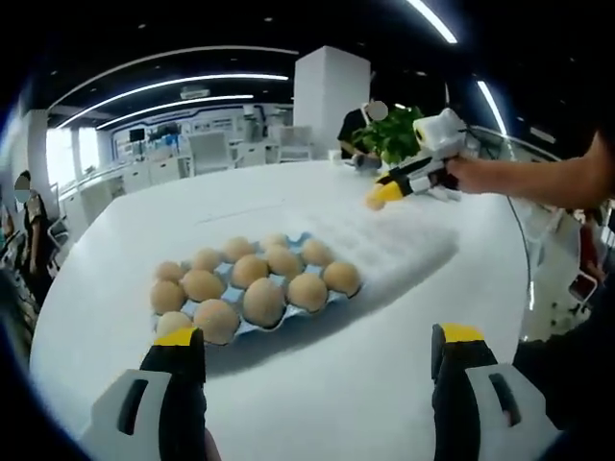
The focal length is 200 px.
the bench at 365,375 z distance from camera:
6.0 inches
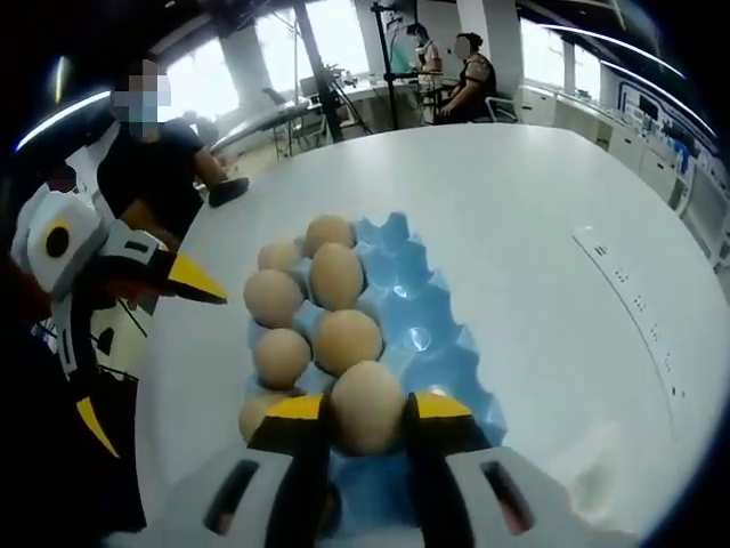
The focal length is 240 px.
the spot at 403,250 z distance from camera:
7.7 inches
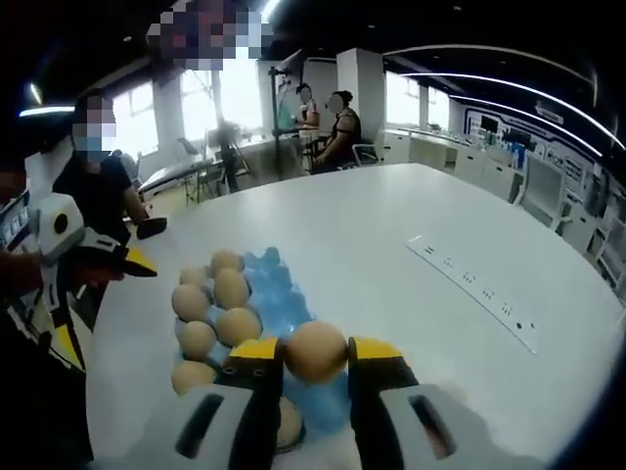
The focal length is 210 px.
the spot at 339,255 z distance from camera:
12.5 inches
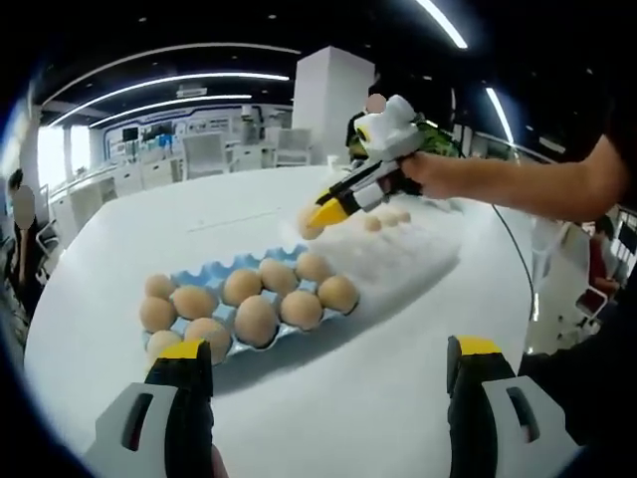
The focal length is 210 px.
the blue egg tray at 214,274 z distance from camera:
9.3 inches
